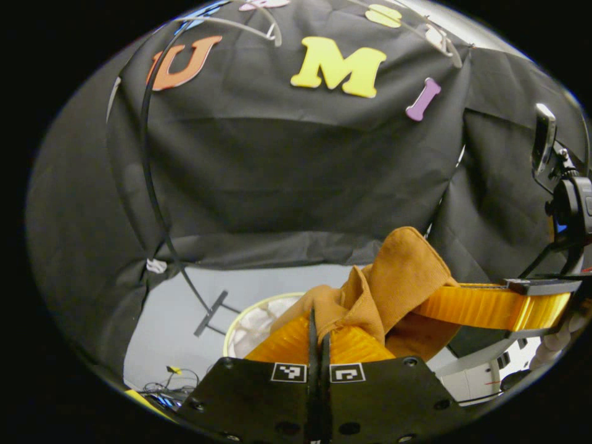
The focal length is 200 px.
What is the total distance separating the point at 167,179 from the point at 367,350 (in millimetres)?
882

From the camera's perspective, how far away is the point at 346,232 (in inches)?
40.89

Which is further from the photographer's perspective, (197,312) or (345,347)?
(197,312)

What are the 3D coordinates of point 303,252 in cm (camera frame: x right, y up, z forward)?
(4.0, -19.0, 108.5)

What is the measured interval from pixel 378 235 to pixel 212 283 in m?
0.981

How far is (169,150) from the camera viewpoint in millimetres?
605

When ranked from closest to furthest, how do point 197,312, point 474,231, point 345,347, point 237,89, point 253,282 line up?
point 345,347 < point 237,89 < point 474,231 < point 197,312 < point 253,282

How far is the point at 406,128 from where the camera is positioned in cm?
64.5

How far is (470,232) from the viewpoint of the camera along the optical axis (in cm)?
66.1

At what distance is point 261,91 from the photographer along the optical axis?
1.723 feet

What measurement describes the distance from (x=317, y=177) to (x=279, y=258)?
547mm

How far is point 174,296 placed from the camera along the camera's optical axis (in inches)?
34.88

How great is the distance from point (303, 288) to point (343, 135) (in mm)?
874

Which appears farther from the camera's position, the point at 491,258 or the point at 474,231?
the point at 474,231

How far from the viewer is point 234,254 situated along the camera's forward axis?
1045 mm

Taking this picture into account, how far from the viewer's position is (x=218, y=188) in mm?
755

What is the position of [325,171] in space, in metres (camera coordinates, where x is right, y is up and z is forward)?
(0.114, 0.229, 0.762)

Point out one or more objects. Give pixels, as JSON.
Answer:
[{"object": "brown garment", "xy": [402, 283]}]
